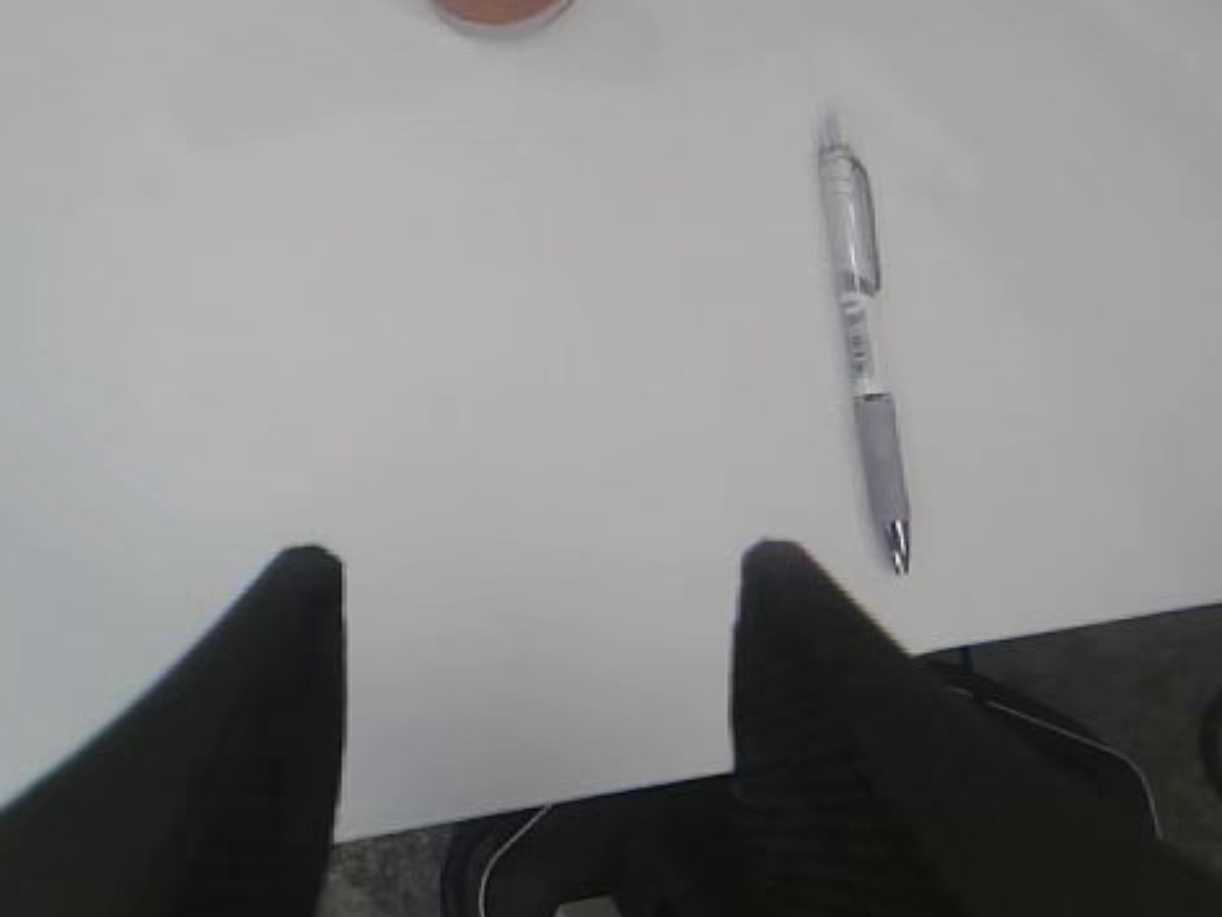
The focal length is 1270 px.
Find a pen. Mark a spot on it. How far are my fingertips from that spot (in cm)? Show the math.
Where the fingertips would meet: at (543, 636), depth ≈ 12.0 cm
Pen: at (847, 200), depth ≈ 41.8 cm
Ahead = object depth − fingertip depth = 41.8 − 12.0 = 29.8 cm
Right of the fingertips ≈ 10.5 cm
Down from the fingertips ≈ -6.4 cm
Straight-line distance = √(ahead² + right² + down²) = √(29.8² + 10.5² + (-6.4)²) = 32.2 cm
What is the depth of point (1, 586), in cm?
37.2
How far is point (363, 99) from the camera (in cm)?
41.6
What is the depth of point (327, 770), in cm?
11.0
